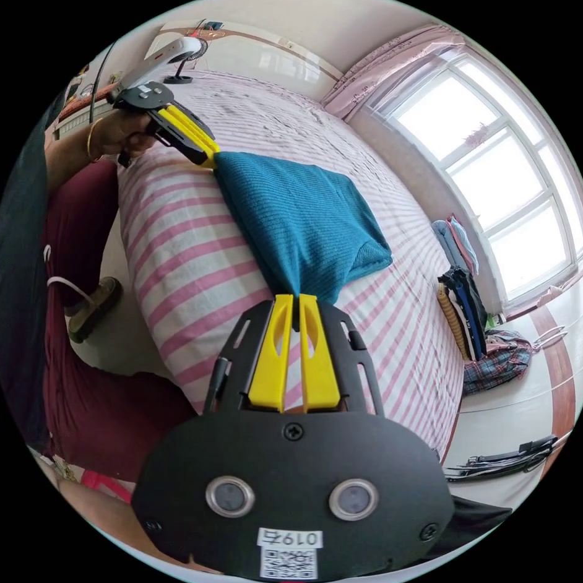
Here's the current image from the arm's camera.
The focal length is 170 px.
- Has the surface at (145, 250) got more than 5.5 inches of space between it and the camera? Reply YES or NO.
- YES
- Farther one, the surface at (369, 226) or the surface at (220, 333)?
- the surface at (369, 226)
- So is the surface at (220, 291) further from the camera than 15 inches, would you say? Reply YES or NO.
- NO
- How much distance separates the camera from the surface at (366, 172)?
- about 34.8 inches
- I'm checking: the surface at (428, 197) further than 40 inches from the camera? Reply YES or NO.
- YES
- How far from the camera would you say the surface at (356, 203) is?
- about 18.7 inches
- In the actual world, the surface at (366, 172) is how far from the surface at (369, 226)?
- about 29.0 inches
